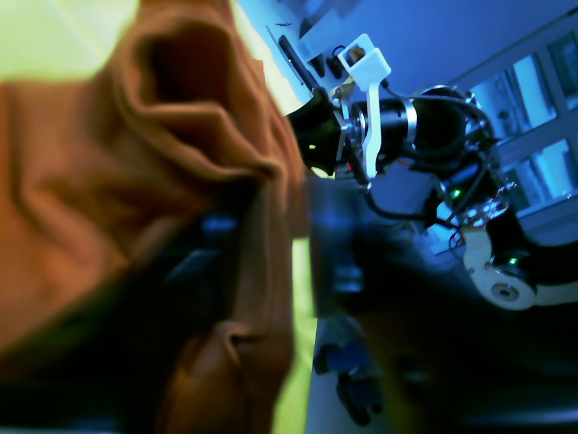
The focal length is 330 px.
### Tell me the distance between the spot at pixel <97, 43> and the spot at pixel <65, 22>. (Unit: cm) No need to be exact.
About 2 cm apart.

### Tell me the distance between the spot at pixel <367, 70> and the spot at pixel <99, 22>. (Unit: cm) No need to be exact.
About 23 cm apart.

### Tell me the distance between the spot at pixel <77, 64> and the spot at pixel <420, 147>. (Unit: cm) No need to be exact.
About 32 cm apart.

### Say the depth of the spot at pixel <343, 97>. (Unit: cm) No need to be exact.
Depth: 34 cm.

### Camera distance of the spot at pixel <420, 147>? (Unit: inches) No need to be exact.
Somewhere near 14 in.

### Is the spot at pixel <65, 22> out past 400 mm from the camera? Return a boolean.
False

